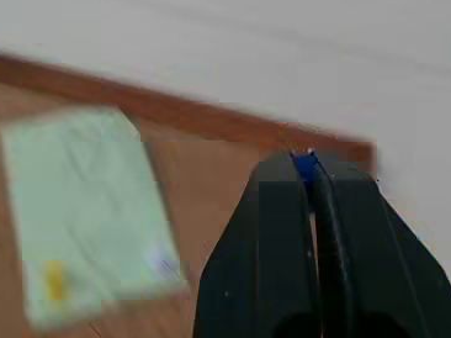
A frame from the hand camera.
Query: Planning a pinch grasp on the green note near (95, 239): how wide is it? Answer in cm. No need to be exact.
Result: 5 cm
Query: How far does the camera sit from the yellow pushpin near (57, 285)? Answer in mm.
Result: 167 mm
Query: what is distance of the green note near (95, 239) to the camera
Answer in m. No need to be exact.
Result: 0.18 m
